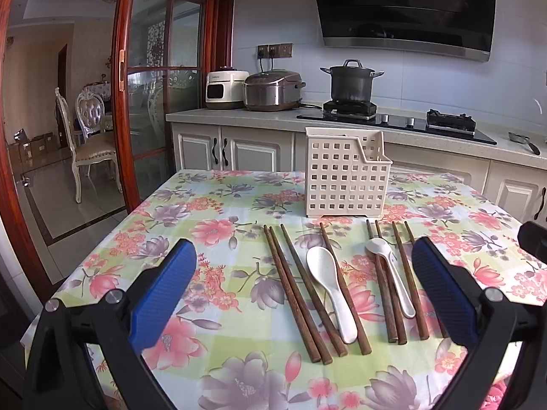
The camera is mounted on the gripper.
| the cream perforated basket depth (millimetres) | 429 |
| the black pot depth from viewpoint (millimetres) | 1083 |
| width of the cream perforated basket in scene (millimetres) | 144 |
